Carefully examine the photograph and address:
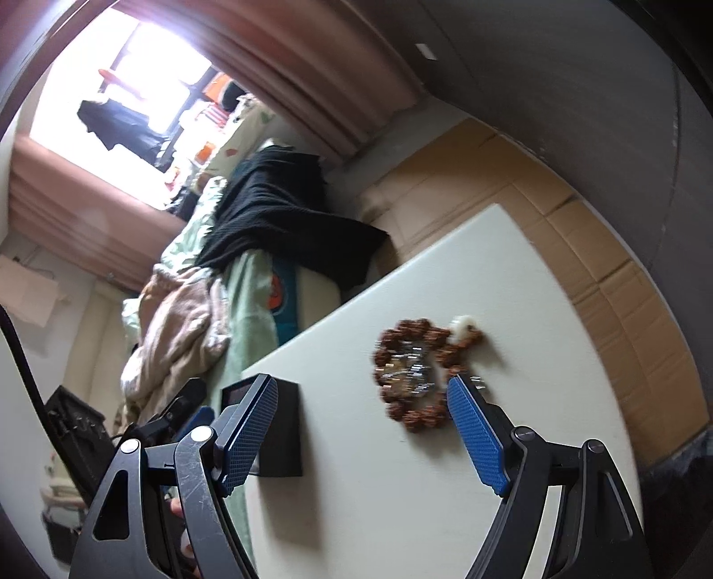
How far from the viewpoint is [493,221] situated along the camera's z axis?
0.216 meters

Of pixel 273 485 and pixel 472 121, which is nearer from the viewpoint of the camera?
pixel 273 485

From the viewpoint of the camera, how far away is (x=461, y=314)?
210mm

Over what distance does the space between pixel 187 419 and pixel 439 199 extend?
930 mm

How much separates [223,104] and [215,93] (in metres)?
0.565

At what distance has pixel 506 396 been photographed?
0.163m

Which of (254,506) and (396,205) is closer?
(254,506)

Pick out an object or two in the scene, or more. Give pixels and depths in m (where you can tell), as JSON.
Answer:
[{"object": "box", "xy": [281, 428], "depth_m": 0.263}, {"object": "bracelet", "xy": [419, 374]}]

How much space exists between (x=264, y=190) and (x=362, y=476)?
0.862m

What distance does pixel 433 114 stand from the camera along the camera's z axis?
3.558 feet

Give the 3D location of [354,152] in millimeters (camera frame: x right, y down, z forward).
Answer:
(-30, -834, 1328)

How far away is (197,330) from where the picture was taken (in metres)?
0.495

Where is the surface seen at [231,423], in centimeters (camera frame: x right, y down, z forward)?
(-4.3, 3.9, 7.8)

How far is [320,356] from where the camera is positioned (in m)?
0.304

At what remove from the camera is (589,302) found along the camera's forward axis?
1.475 feet

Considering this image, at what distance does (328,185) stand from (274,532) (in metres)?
1.540

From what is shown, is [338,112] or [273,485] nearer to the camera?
[273,485]

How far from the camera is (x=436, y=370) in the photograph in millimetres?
203
